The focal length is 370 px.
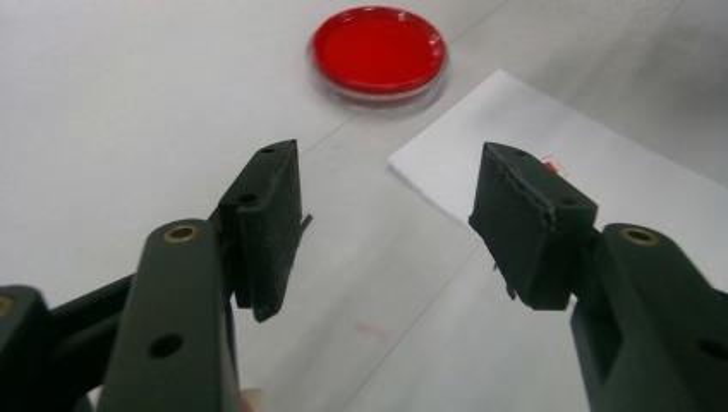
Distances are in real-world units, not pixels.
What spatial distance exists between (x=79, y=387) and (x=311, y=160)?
0.13 meters

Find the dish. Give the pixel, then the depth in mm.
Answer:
(378, 50), 207 mm

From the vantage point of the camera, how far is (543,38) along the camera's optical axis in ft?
0.78

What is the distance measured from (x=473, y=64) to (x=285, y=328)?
7.17 inches

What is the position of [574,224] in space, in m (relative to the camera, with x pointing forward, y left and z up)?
(0.072, -0.041, -0.004)

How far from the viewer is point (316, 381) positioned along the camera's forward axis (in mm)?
128

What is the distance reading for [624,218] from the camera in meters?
0.17

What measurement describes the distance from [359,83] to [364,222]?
7.4 centimetres

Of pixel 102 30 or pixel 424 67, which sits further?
pixel 102 30

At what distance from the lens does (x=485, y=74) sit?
0.714 ft

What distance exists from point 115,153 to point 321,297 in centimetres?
12.6

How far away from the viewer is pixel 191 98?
0.662 feet

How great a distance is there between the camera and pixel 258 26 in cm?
23.8

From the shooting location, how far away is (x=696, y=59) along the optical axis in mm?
232

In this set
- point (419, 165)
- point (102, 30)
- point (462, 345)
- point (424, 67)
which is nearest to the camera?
point (462, 345)

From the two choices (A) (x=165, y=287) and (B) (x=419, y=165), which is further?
(B) (x=419, y=165)

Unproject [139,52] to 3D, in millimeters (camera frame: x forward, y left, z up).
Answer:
(222, 134, 92)

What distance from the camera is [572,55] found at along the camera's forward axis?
0.753 feet
